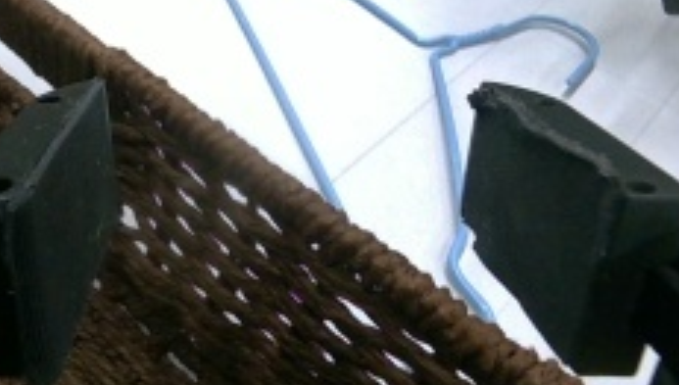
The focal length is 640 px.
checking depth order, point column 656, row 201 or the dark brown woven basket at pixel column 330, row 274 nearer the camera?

Point column 656, row 201 is the nearer one.

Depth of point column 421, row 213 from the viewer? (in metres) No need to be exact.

It's 0.30 meters away.

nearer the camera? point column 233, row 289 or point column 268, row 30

Point column 233, row 289, it seems.

